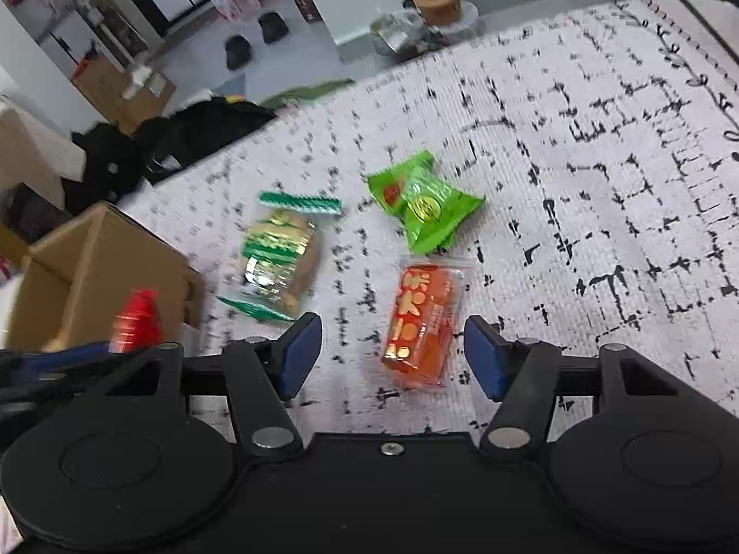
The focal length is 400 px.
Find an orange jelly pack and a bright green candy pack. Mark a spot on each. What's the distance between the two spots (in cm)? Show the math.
Orange jelly pack: at (430, 289), depth ≈ 17.6 cm
Bright green candy pack: at (430, 209), depth ≈ 19.2 cm
Gap in the image plane ≈ 3.6 cm
Depth gap = 19.2 − 17.6 = 1.6 cm
Total distance = √(gap in the image plane² + depth gap²) = √(3.6² + 1.6²) = 3.9 cm
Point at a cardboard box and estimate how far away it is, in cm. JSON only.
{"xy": [83, 272], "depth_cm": 17.1}
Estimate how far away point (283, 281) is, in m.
0.215
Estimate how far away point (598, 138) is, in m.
0.200
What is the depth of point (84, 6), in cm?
187.0
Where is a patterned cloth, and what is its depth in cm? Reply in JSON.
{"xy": [645, 214], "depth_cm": 16.8}
